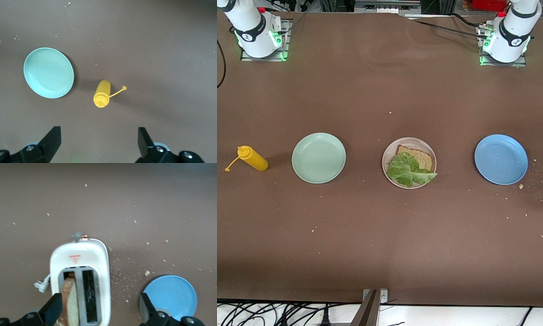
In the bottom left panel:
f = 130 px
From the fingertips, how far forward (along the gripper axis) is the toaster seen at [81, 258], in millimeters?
Approximately 122 millimeters
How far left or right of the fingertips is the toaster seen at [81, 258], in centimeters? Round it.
Left by 5 centimeters
